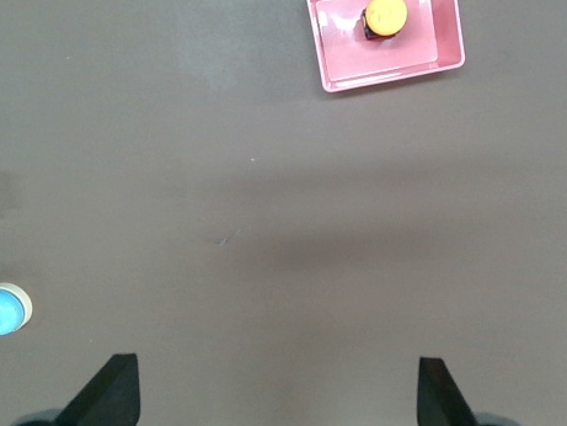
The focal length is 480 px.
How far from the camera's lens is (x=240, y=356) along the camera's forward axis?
0.635m

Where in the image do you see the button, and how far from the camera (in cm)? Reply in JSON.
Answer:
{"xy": [385, 12], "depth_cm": 43.9}

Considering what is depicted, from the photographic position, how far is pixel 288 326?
0.619 meters

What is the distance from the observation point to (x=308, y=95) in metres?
0.542

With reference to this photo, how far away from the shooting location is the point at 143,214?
59.1 cm

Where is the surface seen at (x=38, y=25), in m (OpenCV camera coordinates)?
(-0.274, -0.211, 0.540)

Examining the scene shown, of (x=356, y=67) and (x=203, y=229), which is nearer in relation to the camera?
(x=356, y=67)

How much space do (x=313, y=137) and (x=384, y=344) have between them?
28.4 cm

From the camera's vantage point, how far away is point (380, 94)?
53.6 centimetres

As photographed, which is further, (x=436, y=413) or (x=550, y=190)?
(x=550, y=190)

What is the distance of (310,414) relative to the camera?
2.138 feet

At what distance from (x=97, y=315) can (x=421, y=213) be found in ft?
1.412

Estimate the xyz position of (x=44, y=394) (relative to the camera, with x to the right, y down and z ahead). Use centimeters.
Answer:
(-32.1, 24.4, 66.7)

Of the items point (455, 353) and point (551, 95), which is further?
point (455, 353)

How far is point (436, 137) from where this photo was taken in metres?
0.544

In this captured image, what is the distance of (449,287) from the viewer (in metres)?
0.591

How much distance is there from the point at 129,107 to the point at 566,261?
22.13 inches

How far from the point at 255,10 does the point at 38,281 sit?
42.9 cm
